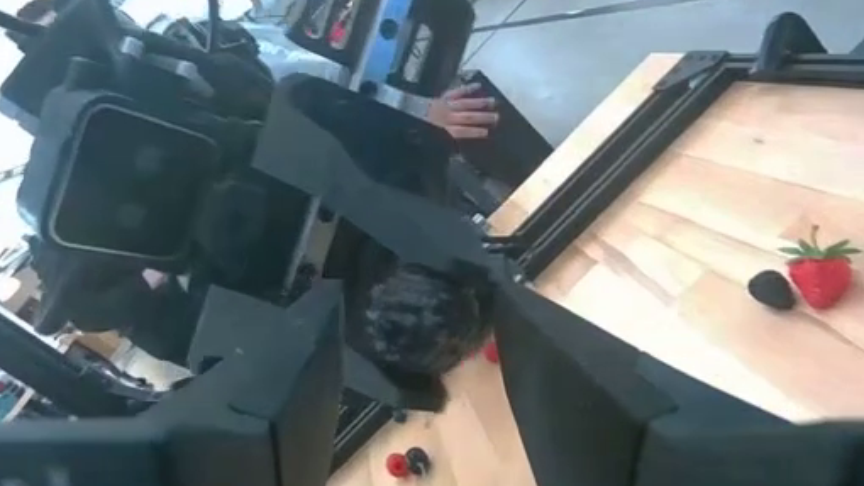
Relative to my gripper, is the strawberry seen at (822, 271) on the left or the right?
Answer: Right, that's it.
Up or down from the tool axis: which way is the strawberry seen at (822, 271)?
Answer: The gripper should go down.
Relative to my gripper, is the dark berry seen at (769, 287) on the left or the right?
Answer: Right, that's it.
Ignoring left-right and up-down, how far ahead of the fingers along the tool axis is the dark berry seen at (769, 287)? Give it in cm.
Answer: About 23.8 cm, forward only.
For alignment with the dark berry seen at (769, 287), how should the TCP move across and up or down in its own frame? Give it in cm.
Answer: You'd move 25.5 cm right and 12.0 cm down.
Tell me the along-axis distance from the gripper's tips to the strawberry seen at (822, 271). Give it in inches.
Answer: Something like 8.5 in.
